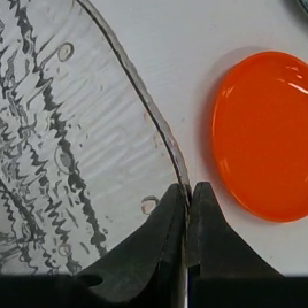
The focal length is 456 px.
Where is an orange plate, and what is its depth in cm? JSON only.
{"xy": [277, 135], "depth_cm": 41.4}
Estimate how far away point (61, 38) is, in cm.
17.0
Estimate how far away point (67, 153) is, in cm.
18.0
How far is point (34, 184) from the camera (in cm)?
18.8
